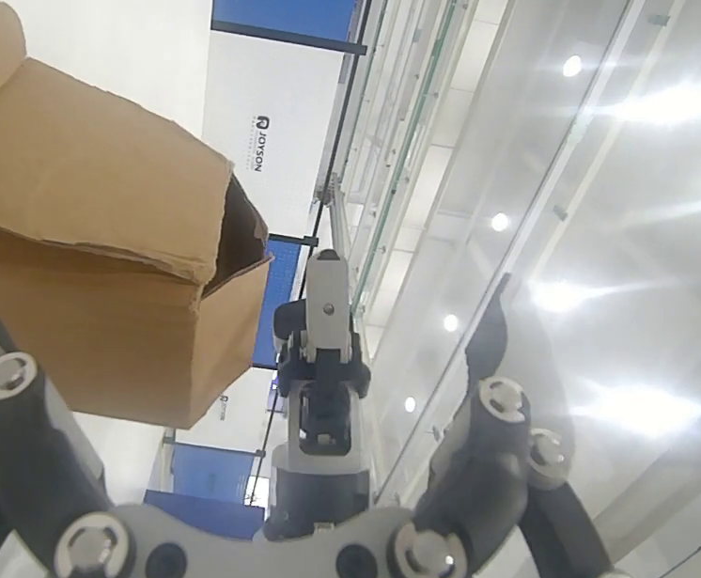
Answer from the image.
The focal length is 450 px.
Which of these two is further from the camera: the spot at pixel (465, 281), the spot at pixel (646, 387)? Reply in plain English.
It's the spot at pixel (465, 281).
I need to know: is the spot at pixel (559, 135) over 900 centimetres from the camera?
nope
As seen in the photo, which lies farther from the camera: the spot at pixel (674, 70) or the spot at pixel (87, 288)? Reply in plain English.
The spot at pixel (674, 70) sits farther back.
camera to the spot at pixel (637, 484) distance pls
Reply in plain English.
It's about 576 centimetres away.
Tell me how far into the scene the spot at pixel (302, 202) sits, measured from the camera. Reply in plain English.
It's 339 centimetres away.
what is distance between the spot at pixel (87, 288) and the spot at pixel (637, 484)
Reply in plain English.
Close to 693 centimetres.
